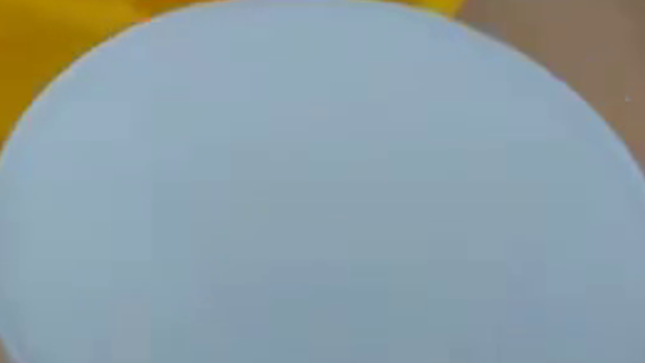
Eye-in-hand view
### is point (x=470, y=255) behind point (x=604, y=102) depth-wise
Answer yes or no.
no

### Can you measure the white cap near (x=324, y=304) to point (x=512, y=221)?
approx. 1.5 cm

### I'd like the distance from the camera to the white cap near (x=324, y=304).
approx. 5.2 cm

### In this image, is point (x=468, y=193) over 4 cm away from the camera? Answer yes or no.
yes

